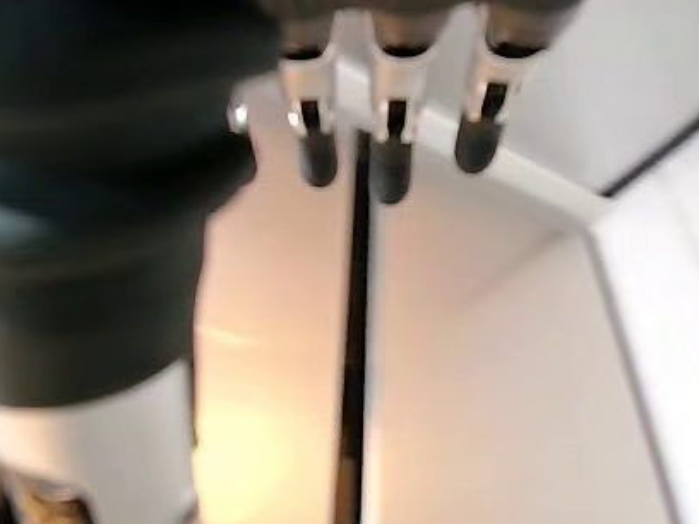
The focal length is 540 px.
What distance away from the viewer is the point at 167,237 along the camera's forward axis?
8.1cm

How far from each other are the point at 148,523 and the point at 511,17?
132 mm

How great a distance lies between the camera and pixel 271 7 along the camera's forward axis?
69 mm

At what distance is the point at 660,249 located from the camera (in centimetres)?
103.3

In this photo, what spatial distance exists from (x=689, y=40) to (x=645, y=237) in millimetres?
335

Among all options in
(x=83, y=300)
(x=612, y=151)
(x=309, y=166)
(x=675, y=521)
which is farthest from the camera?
(x=612, y=151)

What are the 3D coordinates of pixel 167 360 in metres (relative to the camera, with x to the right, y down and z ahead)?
(-0.039, 0.021, 0.111)

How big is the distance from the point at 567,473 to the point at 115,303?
849mm

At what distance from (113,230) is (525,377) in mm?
858

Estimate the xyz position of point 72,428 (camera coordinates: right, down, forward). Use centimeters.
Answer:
(-5.4, 3.3, 10.1)

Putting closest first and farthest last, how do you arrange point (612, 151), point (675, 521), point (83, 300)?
point (83, 300)
point (675, 521)
point (612, 151)

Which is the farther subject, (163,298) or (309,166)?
(309,166)

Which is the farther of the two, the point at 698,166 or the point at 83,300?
the point at 698,166

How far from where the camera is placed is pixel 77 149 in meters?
0.07

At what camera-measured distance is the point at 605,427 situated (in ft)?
2.92

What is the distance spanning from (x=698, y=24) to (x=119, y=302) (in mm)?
1127

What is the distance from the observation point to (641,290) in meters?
1.03

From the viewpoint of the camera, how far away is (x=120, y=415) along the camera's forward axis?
4.31 inches

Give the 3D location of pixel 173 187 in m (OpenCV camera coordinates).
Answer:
(-0.025, -0.011, 0.077)

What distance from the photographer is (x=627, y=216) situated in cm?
112.6

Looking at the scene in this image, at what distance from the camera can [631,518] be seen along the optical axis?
809 millimetres

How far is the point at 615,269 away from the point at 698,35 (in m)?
0.41

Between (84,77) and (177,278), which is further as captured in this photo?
(177,278)
